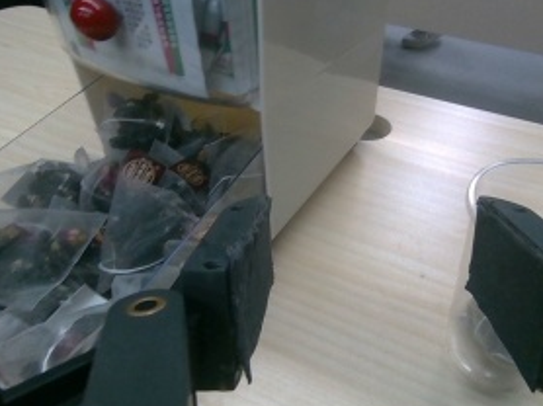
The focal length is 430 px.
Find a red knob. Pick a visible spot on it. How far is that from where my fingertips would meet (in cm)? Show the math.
Where the fingertips would meet: pixel (366, 221), depth ≈ 11.2 cm
Red knob: pixel (94, 14), depth ≈ 16.6 cm
Ahead = object depth − fingertip depth = 16.6 − 11.2 = 5.4 cm
Right of the fingertips ≈ -10.3 cm
Down from the fingertips ≈ -7.8 cm
Total distance = √(ahead² + right² + down²) = √(5.4² + (-10.3)² + (-7.8)²) = 14.0 cm
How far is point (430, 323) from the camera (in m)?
0.229
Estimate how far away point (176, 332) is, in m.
0.059
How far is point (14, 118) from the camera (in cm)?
36.4
